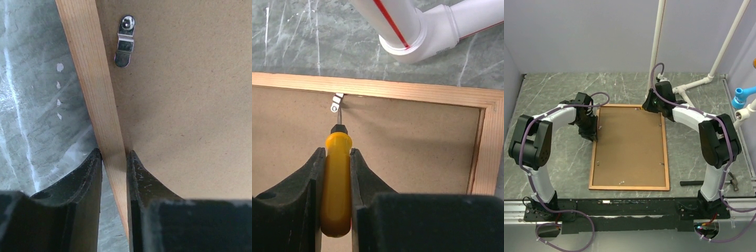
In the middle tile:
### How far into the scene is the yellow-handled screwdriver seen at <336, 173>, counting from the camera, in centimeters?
That's 11.1 centimeters.

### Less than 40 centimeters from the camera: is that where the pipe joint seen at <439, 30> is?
yes

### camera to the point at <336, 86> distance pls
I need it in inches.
About 8.5 inches.

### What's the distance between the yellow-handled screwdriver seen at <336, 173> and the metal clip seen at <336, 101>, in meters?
Around 0.117 meters, point to point.

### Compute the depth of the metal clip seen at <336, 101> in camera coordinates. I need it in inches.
Looks like 8.5 inches.

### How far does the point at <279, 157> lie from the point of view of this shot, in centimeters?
Around 24.2 centimeters.

